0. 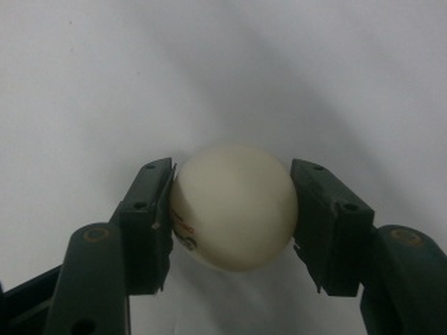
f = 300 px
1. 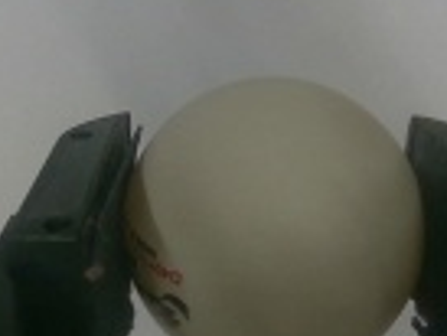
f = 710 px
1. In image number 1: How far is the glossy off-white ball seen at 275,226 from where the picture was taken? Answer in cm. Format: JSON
{"result_cm": 8}
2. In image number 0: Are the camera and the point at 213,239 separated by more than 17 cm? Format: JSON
{"result": false}
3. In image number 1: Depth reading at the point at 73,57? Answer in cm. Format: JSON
{"result_cm": 25}
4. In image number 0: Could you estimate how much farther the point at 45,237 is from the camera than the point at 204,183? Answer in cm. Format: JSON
{"result_cm": 3}
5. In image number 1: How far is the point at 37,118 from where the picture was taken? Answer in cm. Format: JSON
{"result_cm": 25}
